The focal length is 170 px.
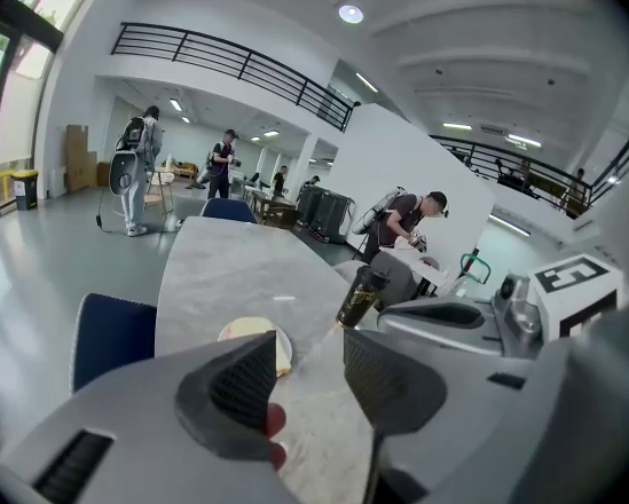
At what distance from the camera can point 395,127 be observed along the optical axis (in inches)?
119.49

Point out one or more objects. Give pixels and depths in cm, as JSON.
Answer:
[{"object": "bread", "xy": [241, 327], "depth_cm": 36.0}]

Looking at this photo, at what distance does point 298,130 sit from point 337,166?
139.6cm

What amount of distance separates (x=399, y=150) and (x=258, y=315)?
3948mm

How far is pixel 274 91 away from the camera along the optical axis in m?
2.91

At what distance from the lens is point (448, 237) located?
2656 millimetres

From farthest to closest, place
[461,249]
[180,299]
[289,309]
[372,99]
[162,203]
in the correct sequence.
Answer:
[372,99] > [461,249] > [162,203] > [289,309] > [180,299]

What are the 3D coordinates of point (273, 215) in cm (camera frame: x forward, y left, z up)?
(241.4, 59.3, 52.0)

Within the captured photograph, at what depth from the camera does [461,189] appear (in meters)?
2.46

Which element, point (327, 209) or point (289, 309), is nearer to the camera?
point (289, 309)

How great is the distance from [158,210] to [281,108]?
3371 mm

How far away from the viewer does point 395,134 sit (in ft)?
10.03

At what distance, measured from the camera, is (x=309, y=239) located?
3.53 metres

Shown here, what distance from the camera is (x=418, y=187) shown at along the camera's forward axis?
9.458 ft

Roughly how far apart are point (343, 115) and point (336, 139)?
75.1 centimetres

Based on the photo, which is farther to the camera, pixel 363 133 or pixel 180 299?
pixel 363 133

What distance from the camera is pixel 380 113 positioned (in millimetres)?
3200

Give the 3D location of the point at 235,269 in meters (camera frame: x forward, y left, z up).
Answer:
(0.545, 0.263, -0.061)
